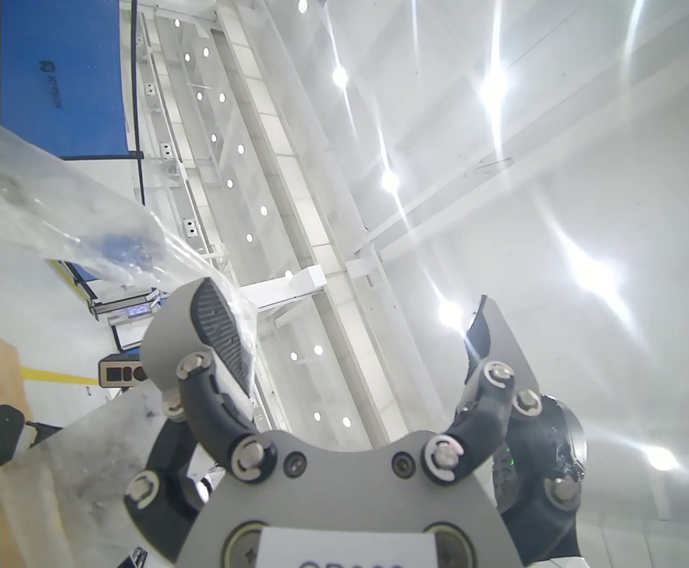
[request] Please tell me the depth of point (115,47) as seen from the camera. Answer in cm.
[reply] Roughly 151.0 cm.
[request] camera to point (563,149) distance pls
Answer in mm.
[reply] Point (563,149) sits about 4331 mm away.
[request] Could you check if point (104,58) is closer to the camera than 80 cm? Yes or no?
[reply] no
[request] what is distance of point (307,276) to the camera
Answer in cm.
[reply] Maybe 705.5 cm.
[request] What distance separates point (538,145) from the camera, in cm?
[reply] The camera is 456.5 cm from point (538,145).
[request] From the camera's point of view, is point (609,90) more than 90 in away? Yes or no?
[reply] yes
